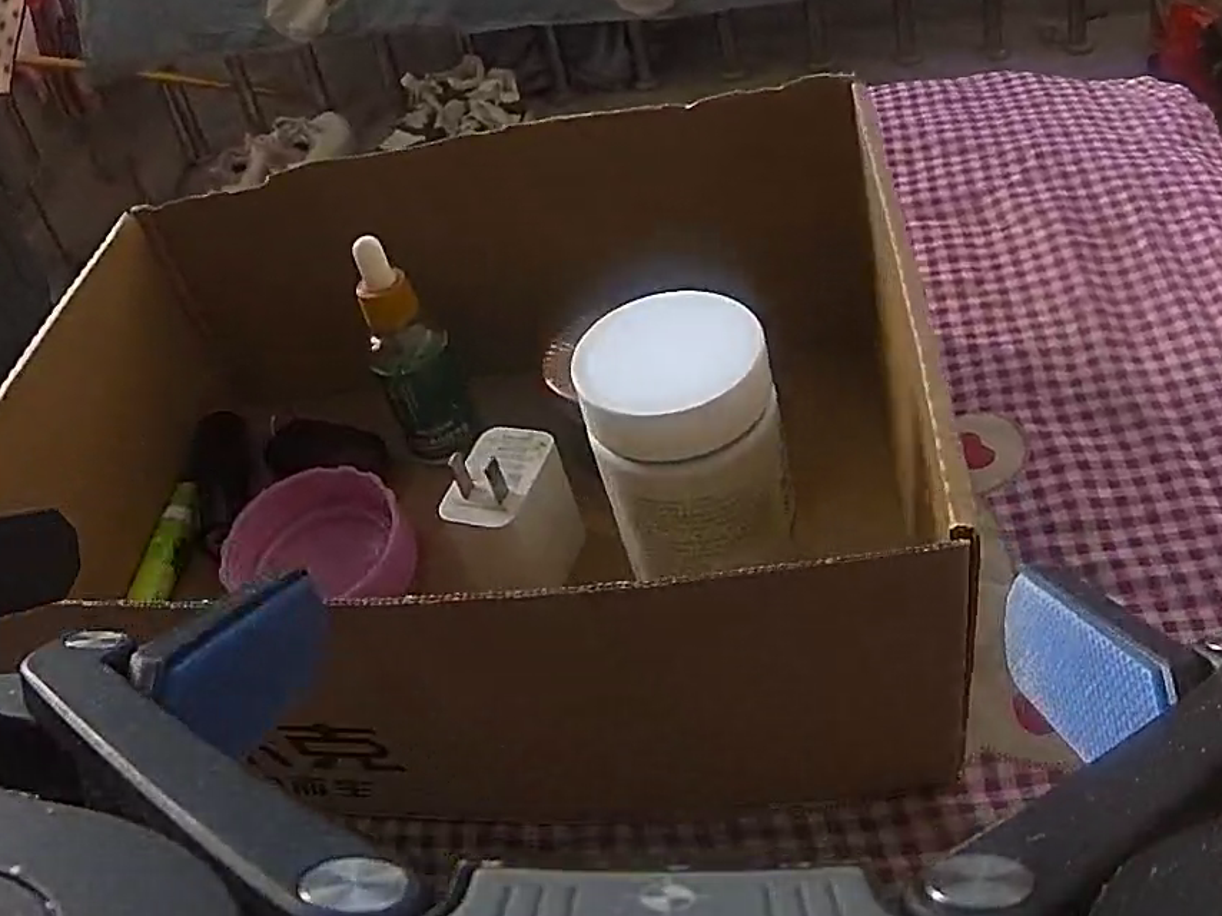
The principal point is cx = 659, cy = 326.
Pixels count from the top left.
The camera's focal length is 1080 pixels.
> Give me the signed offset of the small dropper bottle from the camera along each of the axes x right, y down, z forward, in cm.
-9.8, 1.2, 39.5
